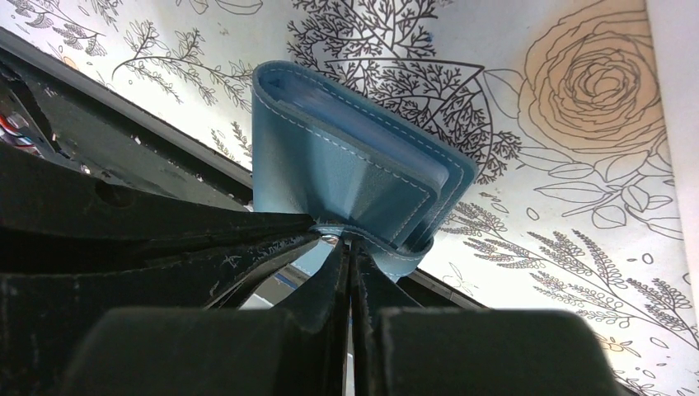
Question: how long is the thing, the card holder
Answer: 0.075 m

